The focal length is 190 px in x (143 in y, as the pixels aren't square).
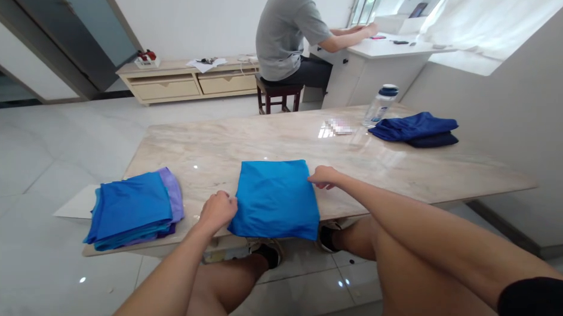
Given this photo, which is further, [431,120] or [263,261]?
[431,120]

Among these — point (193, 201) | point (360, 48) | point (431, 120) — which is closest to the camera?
point (193, 201)

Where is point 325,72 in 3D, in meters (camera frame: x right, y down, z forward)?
(0.295, -0.780, 1.294)

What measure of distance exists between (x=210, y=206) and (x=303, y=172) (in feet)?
1.073

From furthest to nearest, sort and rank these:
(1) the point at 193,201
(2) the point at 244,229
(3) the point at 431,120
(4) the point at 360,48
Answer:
(4) the point at 360,48 > (3) the point at 431,120 > (1) the point at 193,201 > (2) the point at 244,229

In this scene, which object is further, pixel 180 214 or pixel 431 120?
pixel 431 120

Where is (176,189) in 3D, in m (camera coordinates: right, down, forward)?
(-0.324, 0.130, 0.547)

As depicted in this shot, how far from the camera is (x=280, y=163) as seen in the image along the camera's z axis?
647 mm

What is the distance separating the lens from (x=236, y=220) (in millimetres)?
478

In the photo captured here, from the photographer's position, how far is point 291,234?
1.556 ft

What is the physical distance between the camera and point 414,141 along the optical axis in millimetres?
780

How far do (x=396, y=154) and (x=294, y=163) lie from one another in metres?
0.396

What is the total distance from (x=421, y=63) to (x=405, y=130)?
2.124ft

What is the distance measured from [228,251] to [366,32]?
1.594 m

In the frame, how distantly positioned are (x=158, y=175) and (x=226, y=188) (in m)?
0.211

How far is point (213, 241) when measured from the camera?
0.746 metres

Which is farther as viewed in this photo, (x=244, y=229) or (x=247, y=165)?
(x=247, y=165)

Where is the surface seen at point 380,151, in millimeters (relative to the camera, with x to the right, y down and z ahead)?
(375, -35, 745)

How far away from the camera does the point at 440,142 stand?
783 millimetres

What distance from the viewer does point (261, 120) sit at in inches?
35.88

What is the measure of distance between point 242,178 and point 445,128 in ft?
2.662

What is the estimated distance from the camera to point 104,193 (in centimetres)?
46.3

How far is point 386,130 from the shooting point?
81.4 centimetres
